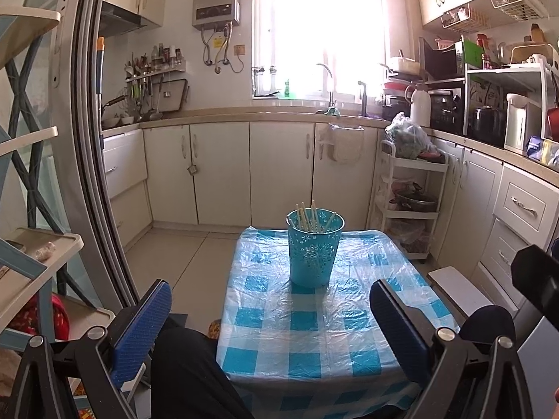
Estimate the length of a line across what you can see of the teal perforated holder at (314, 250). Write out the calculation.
Actual size ≈ 10.6 cm
Edge pixels: (289, 249), (337, 247)
Apparent size = √((337 − 289)² + (249 − 247)²) = 48 px
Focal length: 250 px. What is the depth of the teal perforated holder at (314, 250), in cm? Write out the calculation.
Depth = focal length × actual size ÷ apparent size = 250 × 10.6 ÷ 48 = 55.2 cm
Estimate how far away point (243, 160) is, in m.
1.421
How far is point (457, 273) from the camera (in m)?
0.782
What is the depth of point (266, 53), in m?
1.652
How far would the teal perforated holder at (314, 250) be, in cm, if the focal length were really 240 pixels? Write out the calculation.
Depth = focal length × actual size ÷ apparent size = 240 × 10.6 ÷ 48 = 53.0 cm
